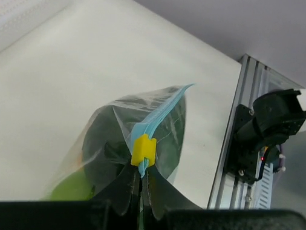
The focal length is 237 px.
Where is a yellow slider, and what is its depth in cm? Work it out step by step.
Pixel: (143, 150)
Edges: (143, 161), (146, 134)
Apparent size = √((146 - 143)² + (161 - 134)²) = 27 px
True size ≈ 1.4 cm
Depth = focal length × true size / apparent size = 237 × 1.4 / 27 = 12.3 cm
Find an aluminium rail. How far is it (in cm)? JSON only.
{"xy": [223, 155], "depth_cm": 50.5}
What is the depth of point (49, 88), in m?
0.447
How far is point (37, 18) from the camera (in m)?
0.463
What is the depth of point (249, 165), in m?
0.492
